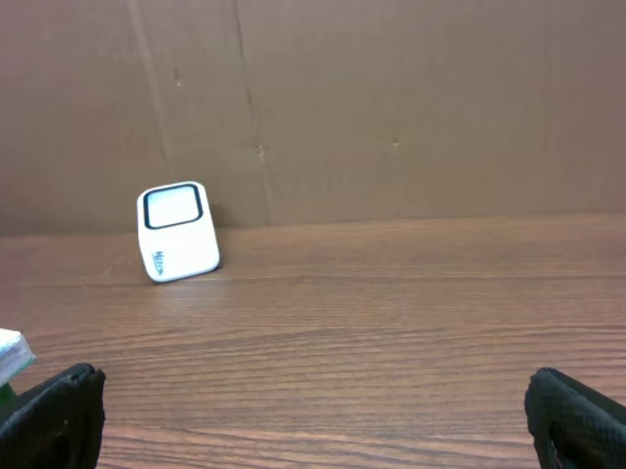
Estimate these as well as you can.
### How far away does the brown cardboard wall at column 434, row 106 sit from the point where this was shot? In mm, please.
Around 547 mm.

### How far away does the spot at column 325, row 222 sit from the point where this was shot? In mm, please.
Around 646 mm.

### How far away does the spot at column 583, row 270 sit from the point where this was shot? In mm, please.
Around 449 mm.

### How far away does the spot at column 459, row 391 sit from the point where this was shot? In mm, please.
Around 322 mm.

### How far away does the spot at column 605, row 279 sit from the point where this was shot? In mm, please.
Around 429 mm.

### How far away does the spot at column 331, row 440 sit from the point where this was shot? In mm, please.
Around 297 mm.

